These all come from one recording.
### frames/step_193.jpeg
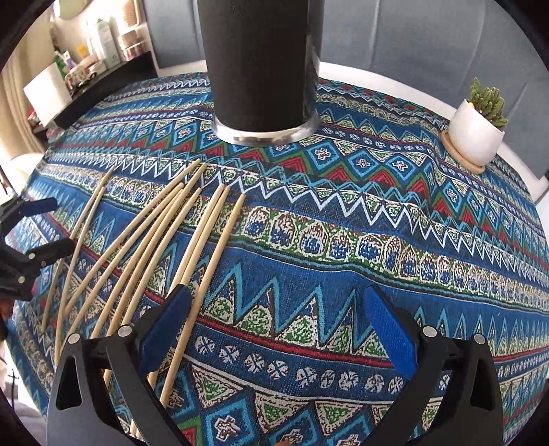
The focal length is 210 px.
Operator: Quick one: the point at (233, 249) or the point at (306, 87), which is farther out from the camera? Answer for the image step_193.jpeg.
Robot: The point at (306, 87).
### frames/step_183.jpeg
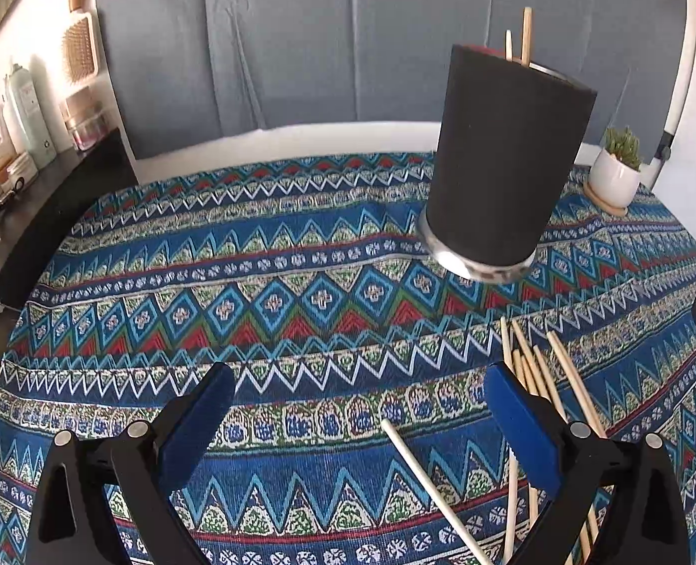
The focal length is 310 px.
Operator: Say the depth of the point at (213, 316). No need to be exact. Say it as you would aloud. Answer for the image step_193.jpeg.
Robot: Eleven centimetres.
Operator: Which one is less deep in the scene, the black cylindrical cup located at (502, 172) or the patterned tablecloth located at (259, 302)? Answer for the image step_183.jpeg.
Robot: The black cylindrical cup.
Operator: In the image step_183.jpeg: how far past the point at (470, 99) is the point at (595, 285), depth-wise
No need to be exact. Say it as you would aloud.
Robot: Seven centimetres.
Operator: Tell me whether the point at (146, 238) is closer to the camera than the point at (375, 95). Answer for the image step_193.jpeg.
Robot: Yes.
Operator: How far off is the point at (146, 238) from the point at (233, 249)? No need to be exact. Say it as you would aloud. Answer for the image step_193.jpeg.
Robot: Six centimetres.
